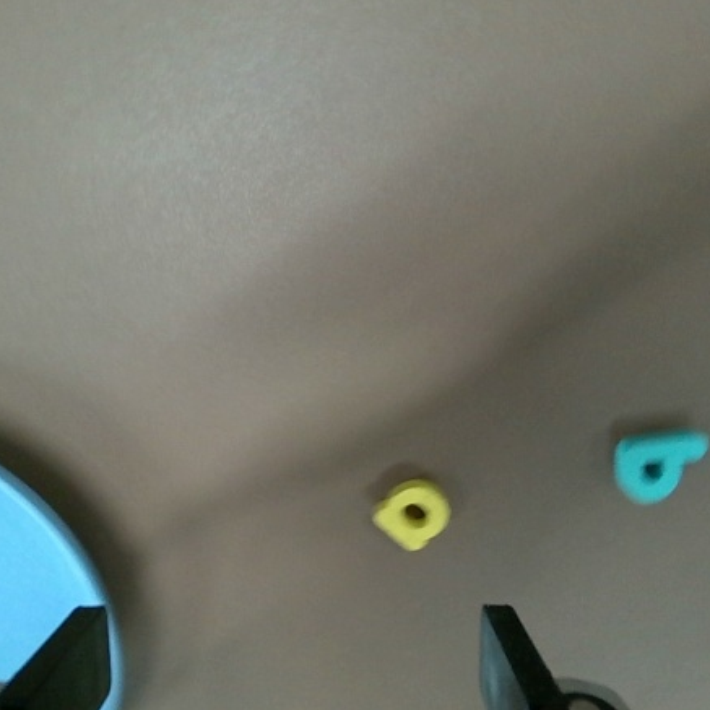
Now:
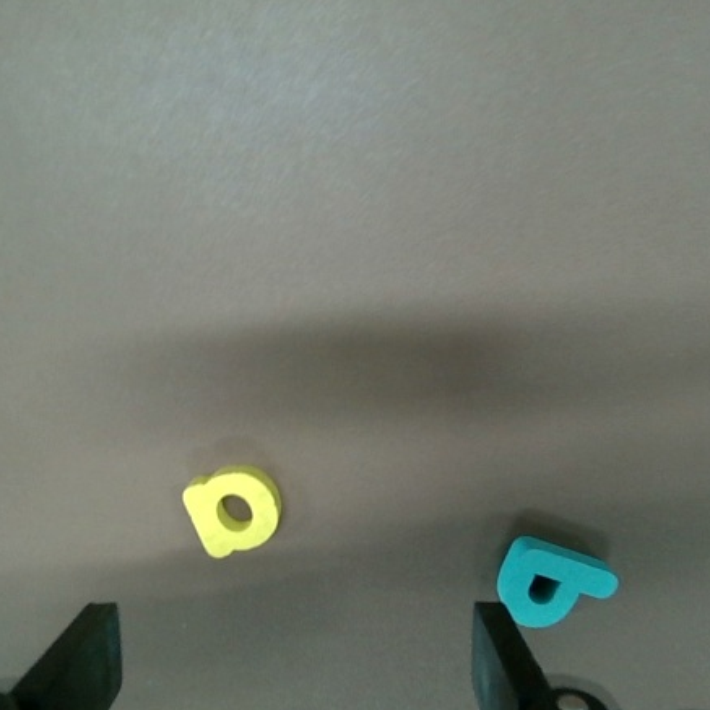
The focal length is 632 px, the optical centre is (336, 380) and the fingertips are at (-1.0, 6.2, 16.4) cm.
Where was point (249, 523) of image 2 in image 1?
[429, 517]
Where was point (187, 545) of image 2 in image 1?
[392, 550]
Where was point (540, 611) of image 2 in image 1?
[657, 488]
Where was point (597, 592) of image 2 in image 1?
[695, 454]
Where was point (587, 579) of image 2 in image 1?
[683, 449]
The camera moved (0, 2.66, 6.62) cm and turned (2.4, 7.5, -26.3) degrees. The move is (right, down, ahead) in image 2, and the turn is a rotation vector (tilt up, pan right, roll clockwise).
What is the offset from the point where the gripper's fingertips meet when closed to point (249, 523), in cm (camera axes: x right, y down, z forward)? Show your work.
Same point in image 1: (429, 517)
Lens distortion: small
With the camera's turn undone = (429, 517) rotated by (-2.4, -7.5, 26.3) degrees = (272, 552)
Parallax in y = 552 - 523 = 29 px
Pixels from centre = 552 - 380 = 172 px
Depth = (focal length * move down - pixels from centre * move ahead) / parallax = (632 * 2.66 - 172 * 6.62) / 29 = (1681.12 - 1138.64) / 29 = 542.48 / 29 = 18.7 cm
Right of the camera = (x - centre x) * depth / focal length = (249 - 336) * 18.7 / 632 = -2.6 cm
Down from the camera = (y - centre y) * depth / focal length = (523 - 380) * 18.7 / 632 = 4.2 cm
From the fingertips = (right, down, depth) - fingertips = (-2.6, 4.2, 18.7) - (-1.0, 6.2, 16.4) = (-1.6, -2.0, 2.3) cm
Between the fingers? no
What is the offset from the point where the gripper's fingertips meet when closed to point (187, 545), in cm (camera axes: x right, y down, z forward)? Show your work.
Same point in image 1: (392, 550)
Lens distortion: small
With the camera's turn undone = (392, 550) rotated by (-2.4, -7.5, 26.3) degrees = (224, 567)
Parallax in x = 224 - 187 = 37 px
Pixels from centre = 224 - 336 = -112 px
Depth = (focal length * move right - pixels from centre * move ahead) / parallax = (632 * 0 - (-112) * 6.62) / 37 = (0 - (-741.44)) / 37 = 741.44 / 37 = 20.0 cm
Right of the camera = (x - centre x) * depth / focal length = (187 - 336) * 20.0 / 632 = -4.7 cm
Down from the camera = (y - centre y) * depth / focal length = (545 - 380) * 20.0 / 632 = 5.2 cm
From the fingertips = (right, down, depth) - fingertips = (-4.7, 5.2, 20.0) - (-1.0, 6.2, 16.4) = (-3.7, -1.0, 3.6) cm
Between the fingers? no
